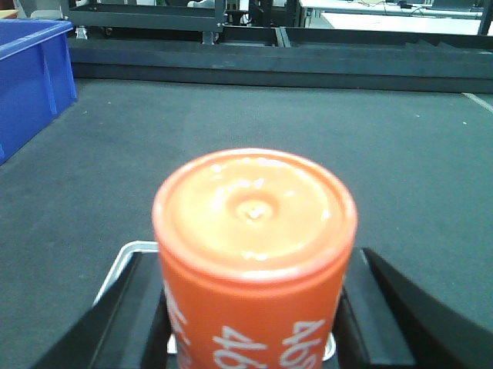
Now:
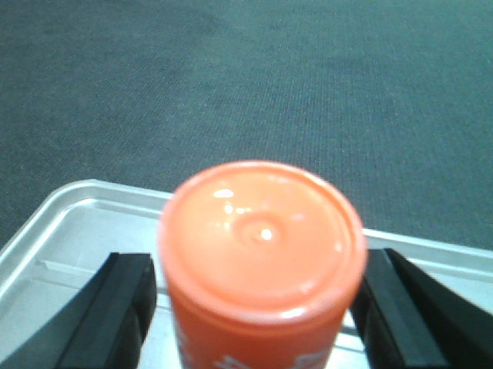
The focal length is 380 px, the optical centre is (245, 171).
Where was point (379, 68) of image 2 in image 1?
hidden
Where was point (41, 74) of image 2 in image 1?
[90, 194]
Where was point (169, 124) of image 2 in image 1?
hidden
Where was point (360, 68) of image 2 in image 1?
hidden
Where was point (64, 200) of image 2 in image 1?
[126, 251]
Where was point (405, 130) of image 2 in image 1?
hidden
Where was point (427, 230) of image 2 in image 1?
hidden
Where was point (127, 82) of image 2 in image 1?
[136, 194]
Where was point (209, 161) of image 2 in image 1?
hidden
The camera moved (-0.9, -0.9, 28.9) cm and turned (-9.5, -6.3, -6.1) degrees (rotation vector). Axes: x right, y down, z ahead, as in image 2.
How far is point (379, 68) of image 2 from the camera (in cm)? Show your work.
In image 1: hidden, so can't triangulate
Depth ≈ 32.6 cm
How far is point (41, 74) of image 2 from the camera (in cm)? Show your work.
In image 1: (90, 194)
Lens distortion: small
Corrected for the turn = (90, 194) rotated by (9.5, 6.3, 6.1) degrees = (138, 117)
Disparity in x = 138 - 41 = 97 px
Pixels from centre = 138 - 245 = -107 px
Depth = (focal length * move right - pixels from centre * move ahead) / disparity = (380 * (-0.9) - (-107) * 28.9) / 97 = (-342 - (-3092.3)) / 97 = 2750.3 / 97 = 28.4 cm
